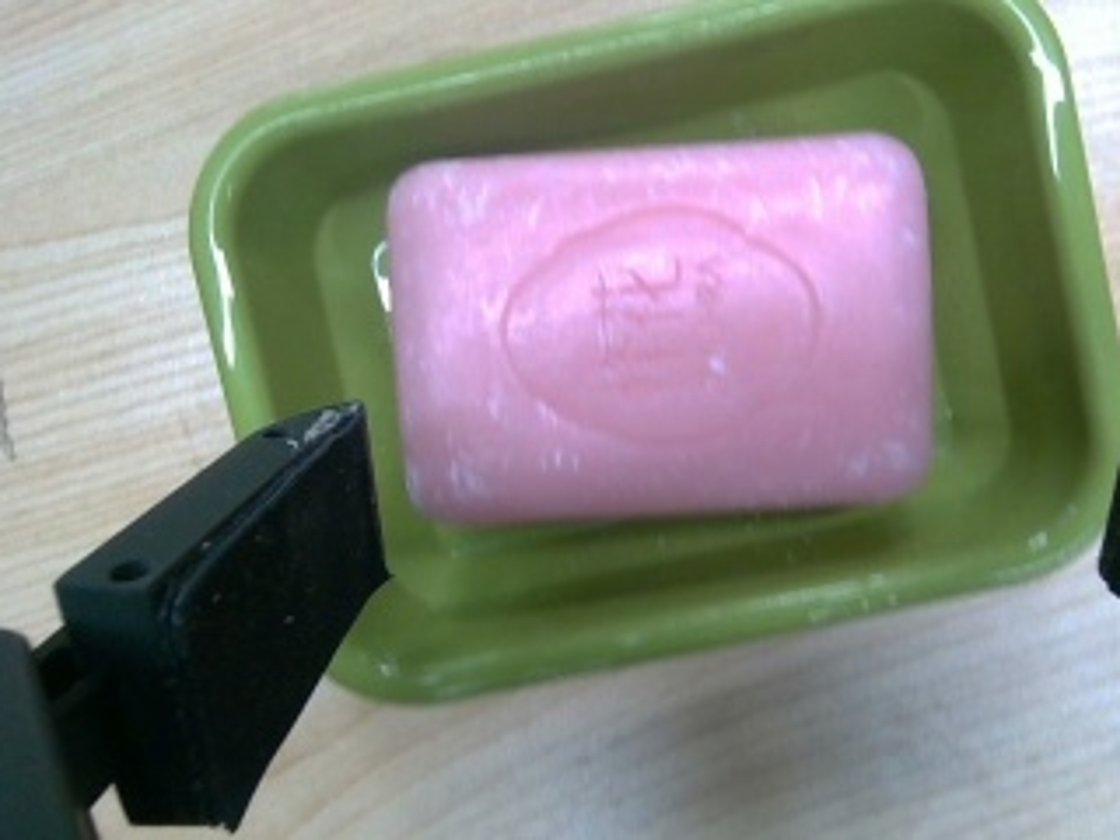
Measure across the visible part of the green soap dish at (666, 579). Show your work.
Real size ≈ 12.5 cm
Edge pixels: (232, 421), (1101, 247)
Apparent size = √((1101 - 232)² + (421 - 247)²) = 886 px
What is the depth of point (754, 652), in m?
0.15
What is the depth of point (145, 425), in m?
0.15
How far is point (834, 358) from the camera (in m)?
0.10
